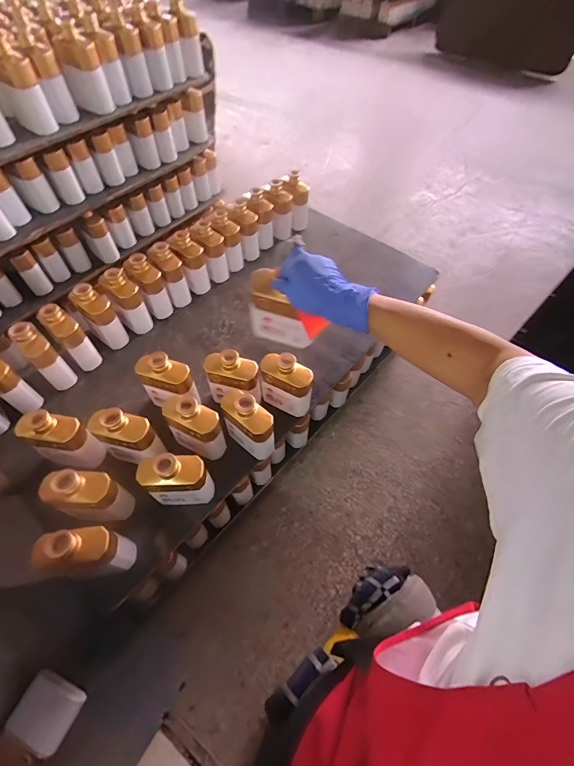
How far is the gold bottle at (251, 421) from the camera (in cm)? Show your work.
Opposite edges: (222, 398), (274, 448)
Actual size ≈ 14.7 cm
Size in the image = √((274 - 222)² + (448 - 398)²) = 72 px
Focal length ≈ 350 px
Depth = focal length × actual size / size in the image = 350 × 14.7 / 72 = 71.5 cm
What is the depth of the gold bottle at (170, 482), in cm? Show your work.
Opposite edges: (136, 480), (213, 480)
Actual size ≈ 14.1 cm
Size in the image = 213 - 136 = 77 px
Depth = focal length × actual size / size in the image = 350 × 14.1 / 77 = 64.1 cm
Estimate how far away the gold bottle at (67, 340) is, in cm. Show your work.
Opposite edges: (43, 306), (99, 367)
Actual size ≈ 19.1 cm
Size in the image = √((99 - 43)² + (367 - 306)²) = 83 px
Depth = focal length × actual size / size in the image = 350 × 19.1 / 83 = 80.5 cm
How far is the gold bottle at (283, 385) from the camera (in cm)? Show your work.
Opposite edges: (289, 352), (289, 415)
Actual size ≈ 13.7 cm
Size in the image = 415 - 352 = 63 px
Depth = focal length × actual size / size in the image = 350 × 13.7 / 63 = 76.1 cm
